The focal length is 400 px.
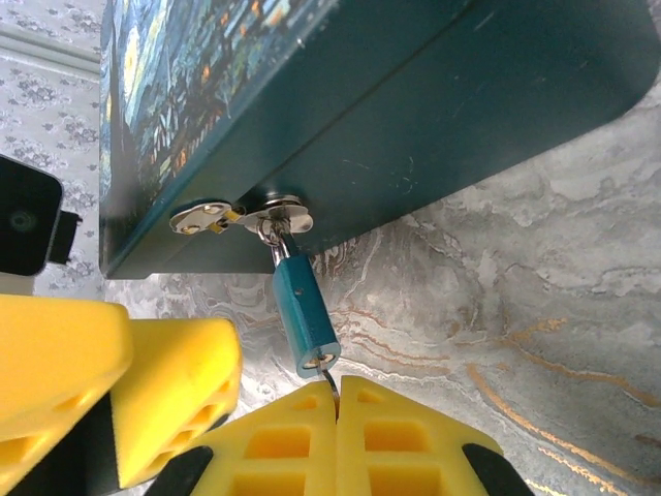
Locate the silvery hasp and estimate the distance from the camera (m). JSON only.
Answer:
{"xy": [271, 219], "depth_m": 0.107}

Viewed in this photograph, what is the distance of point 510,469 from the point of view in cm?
5.7

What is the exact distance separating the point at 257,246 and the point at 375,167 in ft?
0.199

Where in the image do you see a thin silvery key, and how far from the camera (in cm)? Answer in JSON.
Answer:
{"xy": [331, 381], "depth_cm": 9.0}

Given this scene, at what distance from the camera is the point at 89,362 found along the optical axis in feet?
0.265

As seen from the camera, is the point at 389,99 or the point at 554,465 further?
the point at 554,465

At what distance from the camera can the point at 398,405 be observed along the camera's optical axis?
77mm

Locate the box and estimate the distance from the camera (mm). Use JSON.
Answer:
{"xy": [434, 93], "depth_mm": 69}

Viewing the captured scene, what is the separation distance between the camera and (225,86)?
0.069m

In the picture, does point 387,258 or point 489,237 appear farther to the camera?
point 387,258

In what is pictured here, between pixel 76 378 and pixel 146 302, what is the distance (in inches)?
13.30

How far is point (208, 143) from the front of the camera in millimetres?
76

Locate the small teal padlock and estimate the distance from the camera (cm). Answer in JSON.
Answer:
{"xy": [305, 315], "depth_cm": 9.4}

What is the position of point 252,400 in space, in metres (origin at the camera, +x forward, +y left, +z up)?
(0.210, 0.041, -0.079)

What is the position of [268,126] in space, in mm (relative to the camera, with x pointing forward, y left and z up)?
(71, 11, 21)

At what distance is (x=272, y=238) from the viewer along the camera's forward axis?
0.351ft

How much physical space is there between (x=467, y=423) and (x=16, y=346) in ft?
0.356

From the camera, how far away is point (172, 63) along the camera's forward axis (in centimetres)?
9.3

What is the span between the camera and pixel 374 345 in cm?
14.1
